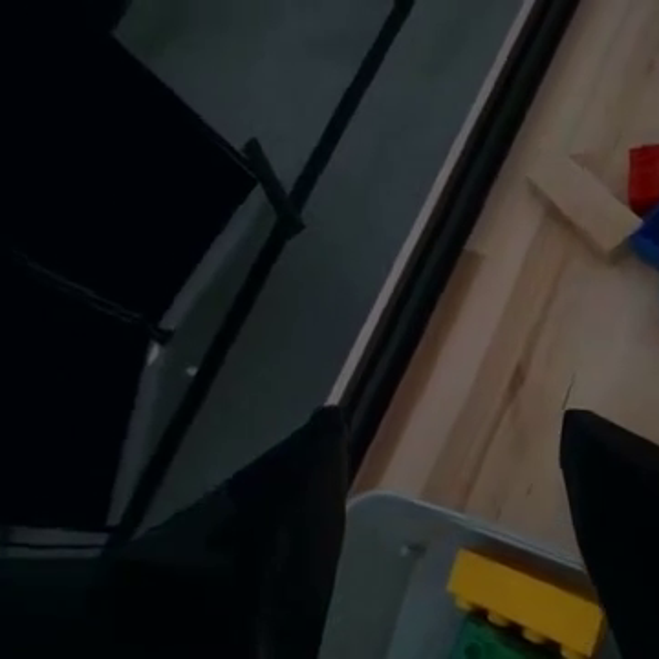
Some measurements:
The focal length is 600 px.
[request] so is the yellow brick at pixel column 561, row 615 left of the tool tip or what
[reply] No
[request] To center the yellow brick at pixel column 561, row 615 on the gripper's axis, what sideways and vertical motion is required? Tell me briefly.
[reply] Move the gripper 48 mm right and 128 mm down.
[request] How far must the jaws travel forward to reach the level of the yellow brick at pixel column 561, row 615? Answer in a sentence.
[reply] The fingertips would draw level with the yellow brick at pixel column 561, row 615 after a forward move of 85 mm.
